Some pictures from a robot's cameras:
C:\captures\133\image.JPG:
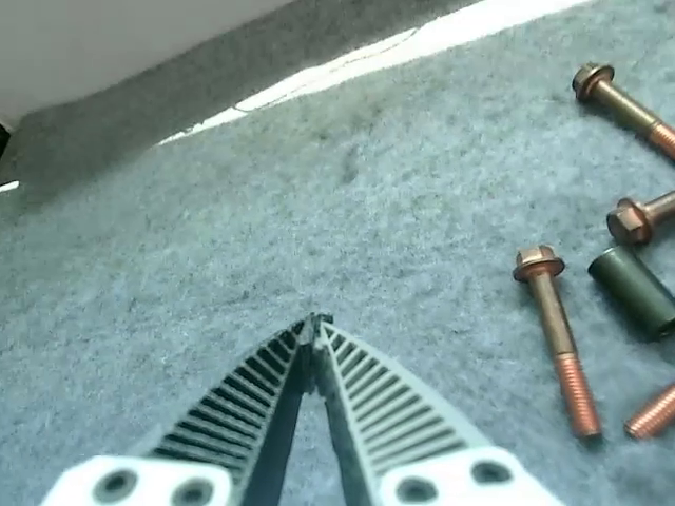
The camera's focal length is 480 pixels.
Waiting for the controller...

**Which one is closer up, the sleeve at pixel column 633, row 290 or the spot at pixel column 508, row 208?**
It looks like the sleeve at pixel column 633, row 290 is nearer.

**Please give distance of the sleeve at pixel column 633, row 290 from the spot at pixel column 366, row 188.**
About 0.145 metres.

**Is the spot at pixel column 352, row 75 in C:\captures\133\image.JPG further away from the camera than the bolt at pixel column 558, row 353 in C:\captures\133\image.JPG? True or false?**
true

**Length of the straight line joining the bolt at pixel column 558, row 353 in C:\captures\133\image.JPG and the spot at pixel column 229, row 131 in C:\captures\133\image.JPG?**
0.280 metres or so.

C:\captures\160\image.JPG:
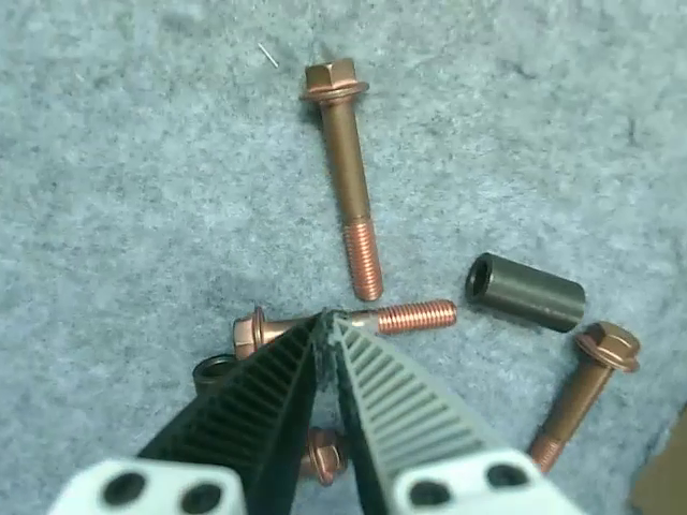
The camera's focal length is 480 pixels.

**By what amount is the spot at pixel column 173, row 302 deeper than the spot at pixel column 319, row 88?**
0.028 metres farther.

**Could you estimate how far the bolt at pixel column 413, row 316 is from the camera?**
0.164 metres from the camera.

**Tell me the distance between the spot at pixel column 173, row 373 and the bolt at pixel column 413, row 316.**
Close to 0.087 metres.

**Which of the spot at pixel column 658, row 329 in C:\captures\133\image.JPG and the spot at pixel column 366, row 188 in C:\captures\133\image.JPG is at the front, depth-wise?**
The spot at pixel column 658, row 329 in C:\captures\133\image.JPG is closer to the camera.

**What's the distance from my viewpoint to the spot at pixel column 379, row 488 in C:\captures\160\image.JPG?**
Approximately 0.076 metres.

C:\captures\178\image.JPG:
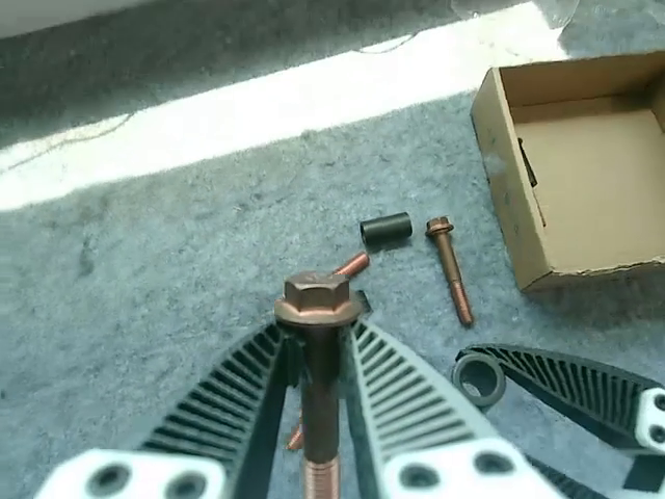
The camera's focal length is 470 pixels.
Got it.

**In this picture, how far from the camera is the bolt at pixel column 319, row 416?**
It's about 0.115 metres away.

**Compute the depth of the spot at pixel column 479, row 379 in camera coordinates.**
About 0.172 metres from the camera.

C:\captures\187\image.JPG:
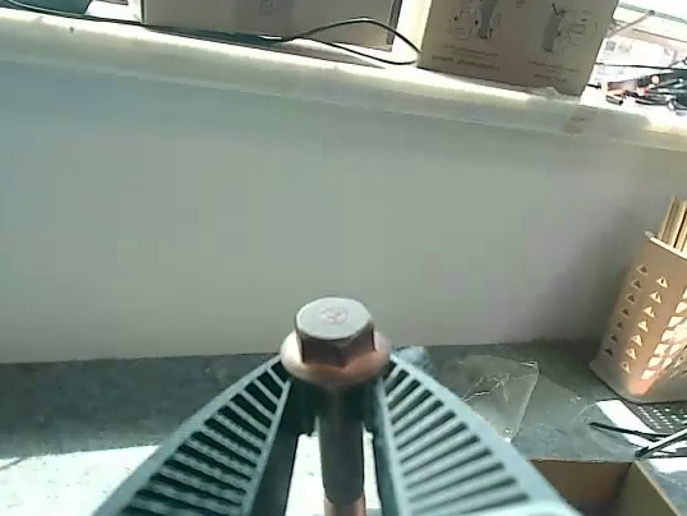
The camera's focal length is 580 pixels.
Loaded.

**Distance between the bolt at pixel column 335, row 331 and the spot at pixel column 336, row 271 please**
roughly 0.425 metres

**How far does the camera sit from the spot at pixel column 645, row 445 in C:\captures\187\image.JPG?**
The depth is 0.534 metres.

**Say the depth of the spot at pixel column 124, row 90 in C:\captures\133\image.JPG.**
The depth is 0.476 metres.

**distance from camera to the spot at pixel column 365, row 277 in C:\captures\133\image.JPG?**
It's roughly 0.248 metres from the lens.

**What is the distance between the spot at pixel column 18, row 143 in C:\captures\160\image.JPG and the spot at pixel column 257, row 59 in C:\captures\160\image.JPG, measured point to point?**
About 0.078 metres, straight-line.

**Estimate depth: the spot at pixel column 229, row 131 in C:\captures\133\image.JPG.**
Looks like 0.365 metres.

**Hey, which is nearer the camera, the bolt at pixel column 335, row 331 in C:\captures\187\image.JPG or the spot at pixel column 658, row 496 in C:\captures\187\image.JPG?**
That would be the bolt at pixel column 335, row 331 in C:\captures\187\image.JPG.

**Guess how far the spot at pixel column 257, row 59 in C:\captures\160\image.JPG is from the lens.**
Looks like 0.148 metres.

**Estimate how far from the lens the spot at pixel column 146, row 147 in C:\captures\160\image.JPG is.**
Roughly 0.152 metres from the viewpoint.

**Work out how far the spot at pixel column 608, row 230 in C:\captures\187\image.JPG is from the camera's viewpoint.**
Approximately 0.651 metres.

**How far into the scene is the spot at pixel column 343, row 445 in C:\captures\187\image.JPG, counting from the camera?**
0.117 metres from the camera.

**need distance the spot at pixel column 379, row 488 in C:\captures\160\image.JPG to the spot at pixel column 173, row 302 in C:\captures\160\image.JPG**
Roughly 0.112 metres in a straight line.

